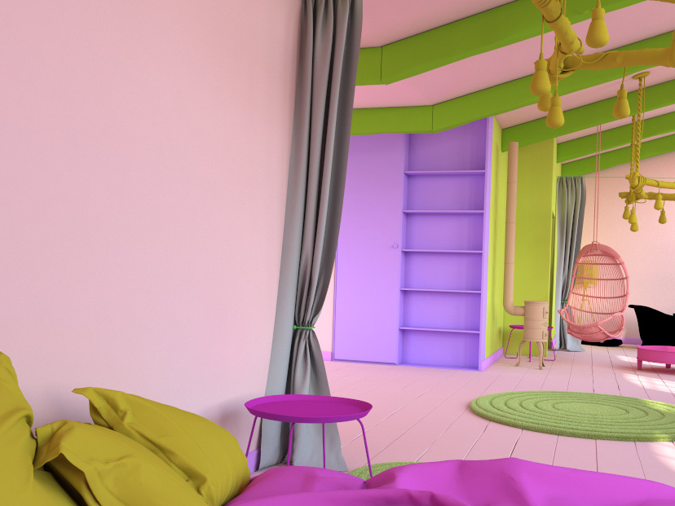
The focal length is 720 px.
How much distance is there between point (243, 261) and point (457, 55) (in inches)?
116

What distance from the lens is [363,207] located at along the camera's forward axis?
886cm

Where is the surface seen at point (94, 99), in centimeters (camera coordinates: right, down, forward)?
(-85, -54, 260)

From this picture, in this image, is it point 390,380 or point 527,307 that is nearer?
point 390,380

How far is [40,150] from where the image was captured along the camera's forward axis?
2344mm

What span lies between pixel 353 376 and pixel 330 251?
3589mm

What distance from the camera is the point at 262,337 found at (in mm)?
3927

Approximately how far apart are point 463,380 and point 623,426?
2542 millimetres

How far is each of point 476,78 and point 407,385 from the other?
314 cm

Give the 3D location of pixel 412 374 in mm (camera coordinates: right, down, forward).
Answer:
(824, 1341, 7915)

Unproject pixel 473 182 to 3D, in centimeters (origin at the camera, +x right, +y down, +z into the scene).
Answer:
(163, -84, 869)

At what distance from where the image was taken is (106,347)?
2667 millimetres

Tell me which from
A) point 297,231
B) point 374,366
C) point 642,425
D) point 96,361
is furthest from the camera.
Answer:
point 374,366

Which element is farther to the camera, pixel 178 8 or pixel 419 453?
pixel 419 453

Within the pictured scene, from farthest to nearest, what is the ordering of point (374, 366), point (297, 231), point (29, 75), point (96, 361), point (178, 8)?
point (374, 366) > point (297, 231) > point (178, 8) > point (96, 361) > point (29, 75)

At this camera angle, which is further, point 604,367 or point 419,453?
point 604,367

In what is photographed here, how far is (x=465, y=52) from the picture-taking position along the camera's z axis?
5.70 m

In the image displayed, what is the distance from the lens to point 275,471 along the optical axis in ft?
7.95

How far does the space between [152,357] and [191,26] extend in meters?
1.43

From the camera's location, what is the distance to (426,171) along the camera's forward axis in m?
8.65

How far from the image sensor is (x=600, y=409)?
18.8ft

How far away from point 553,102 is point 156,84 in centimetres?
225

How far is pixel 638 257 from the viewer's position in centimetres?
1286
